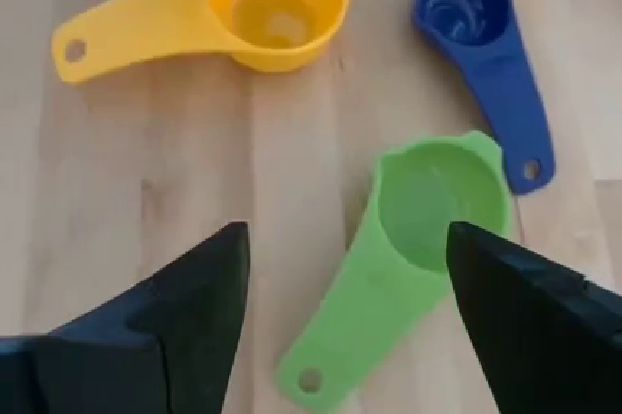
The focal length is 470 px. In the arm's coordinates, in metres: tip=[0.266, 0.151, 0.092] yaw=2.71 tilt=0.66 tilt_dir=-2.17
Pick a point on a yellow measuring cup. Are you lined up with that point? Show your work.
Yellow measuring cup: pixel (261, 13)
Where the gripper would land if it went straight down: (303, 265)
Offset right in the image ~ -0.024 m
Offset up in the image ~ 0.128 m
Image right, in the arm's axes = (cos(yaw), sin(yaw)) = (cos(2.71), sin(2.71)) = (-0.908, 0.418)
Image up, in the arm's axes = (-sin(yaw), cos(yaw)) = (-0.418, -0.908)
Move = offset right * image right + offset up * image up = -0.024 * (-0.908, 0.418) + 0.128 * (-0.418, -0.908) = (-0.032, -0.126) m
Goal = tip + move = (0.266, 0.151) + (-0.032, -0.126) = (0.234, 0.025) m
Length of the move = sqrt((-0.032)**2 + (-0.126)**2) = 0.130 m
Lined up (within 0.02 m)? 0.130 >= 0.02, so no
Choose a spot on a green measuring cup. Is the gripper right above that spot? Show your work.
Green measuring cup: pixel (440, 185)
Where the gripper would land if it went straight down: (303, 265)
Offset right in the image ~ 0.064 m
Offset up in the image ~ 0.037 m
Image right, in the arm's axes = (cos(yaw), sin(yaw)) = (cos(2.71), sin(2.71)) = (-0.908, 0.418)
Image up, in the arm's axes = (-sin(yaw), cos(yaw)) = (-0.418, -0.908)
Move = offset right * image right + offset up * image up = 0.064 * (-0.908, 0.418) + 0.037 * (-0.418, -0.908) = (-0.074, -0.007) m
Goal = tip + move = (0.266, 0.151) + (-0.074, -0.007) = (0.192, 0.144) m
Length of the move = sqrt((-0.074)**2 + (-0.007)**2) = 0.074 m
Lined up (within 0.02 m)? 0.074 >= 0.02, so no
